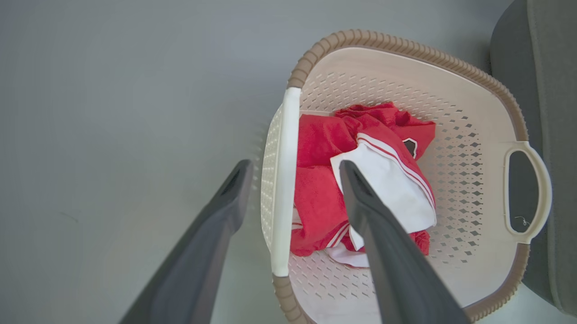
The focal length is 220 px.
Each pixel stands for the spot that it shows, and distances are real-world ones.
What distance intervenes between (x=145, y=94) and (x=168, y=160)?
74 mm

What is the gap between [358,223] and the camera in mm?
83

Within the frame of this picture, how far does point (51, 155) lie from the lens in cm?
19.5

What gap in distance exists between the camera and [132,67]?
22.5 centimetres

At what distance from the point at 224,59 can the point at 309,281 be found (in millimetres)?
258

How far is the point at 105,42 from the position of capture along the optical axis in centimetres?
21.6

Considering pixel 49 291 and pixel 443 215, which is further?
pixel 443 215

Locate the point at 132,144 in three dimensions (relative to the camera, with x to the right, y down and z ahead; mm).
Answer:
(-158, -11, 222)

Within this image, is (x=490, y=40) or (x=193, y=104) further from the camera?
(x=490, y=40)

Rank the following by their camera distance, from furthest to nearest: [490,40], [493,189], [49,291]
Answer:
[490,40] → [493,189] → [49,291]

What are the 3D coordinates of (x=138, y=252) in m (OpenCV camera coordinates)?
(-0.151, 0.100, 0.219)

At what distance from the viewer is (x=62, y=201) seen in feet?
0.646

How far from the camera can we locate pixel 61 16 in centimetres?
20.1

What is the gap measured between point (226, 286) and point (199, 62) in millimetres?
259

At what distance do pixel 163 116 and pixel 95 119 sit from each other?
62 mm

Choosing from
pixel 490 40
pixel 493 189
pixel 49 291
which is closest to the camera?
pixel 49 291

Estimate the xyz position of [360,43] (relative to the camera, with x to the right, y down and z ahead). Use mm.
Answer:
(55, -83, 162)

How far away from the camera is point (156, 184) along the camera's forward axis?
0.751ft

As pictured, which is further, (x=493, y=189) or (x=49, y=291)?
(x=493, y=189)

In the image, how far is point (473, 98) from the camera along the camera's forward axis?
0.230 metres

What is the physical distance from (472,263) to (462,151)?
0.127m

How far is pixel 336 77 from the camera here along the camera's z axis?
0.671ft

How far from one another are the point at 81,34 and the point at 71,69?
37 millimetres
